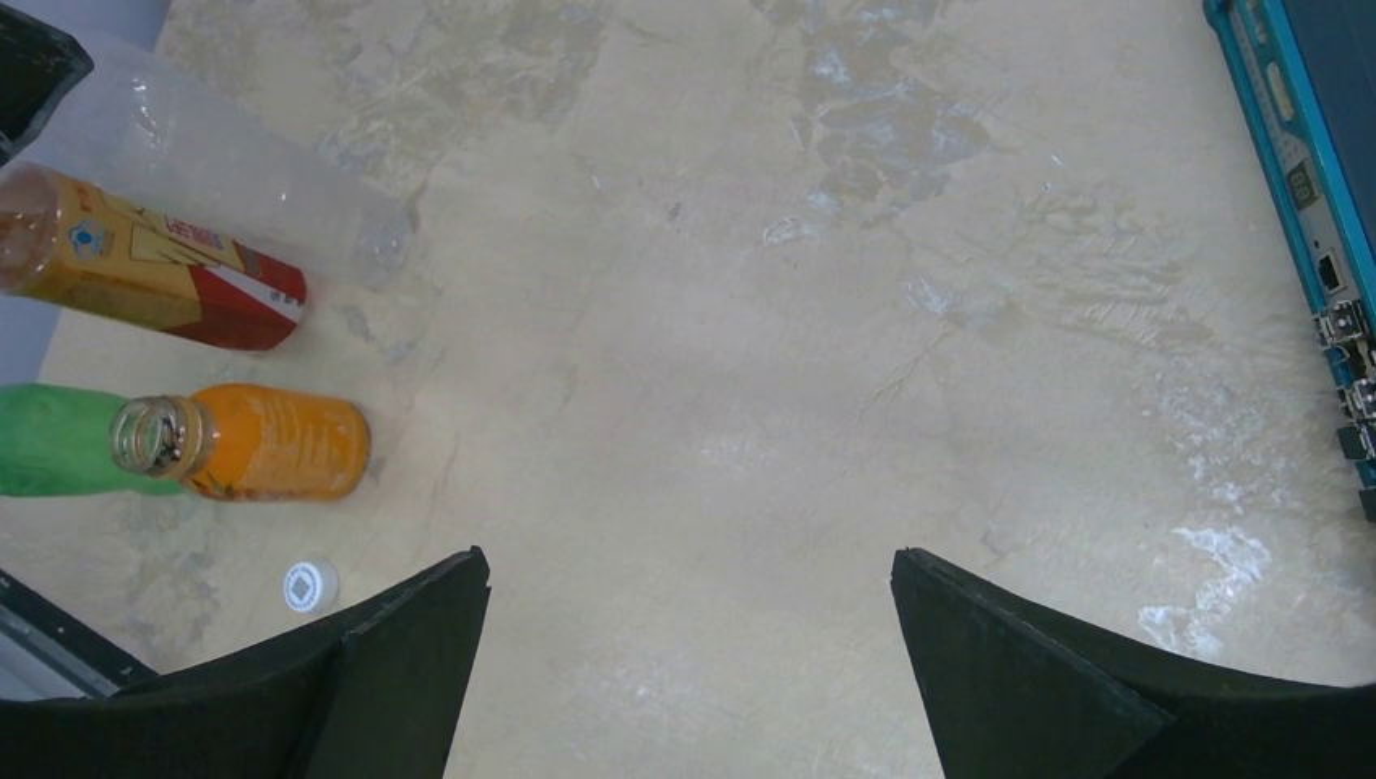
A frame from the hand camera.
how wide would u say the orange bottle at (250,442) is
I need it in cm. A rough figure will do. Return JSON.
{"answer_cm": 6}
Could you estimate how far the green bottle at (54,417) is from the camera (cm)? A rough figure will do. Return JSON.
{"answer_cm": 37}
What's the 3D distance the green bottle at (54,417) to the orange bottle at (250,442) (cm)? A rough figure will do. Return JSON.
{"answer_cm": 12}
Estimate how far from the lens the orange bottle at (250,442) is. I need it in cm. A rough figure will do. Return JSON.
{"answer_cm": 35}
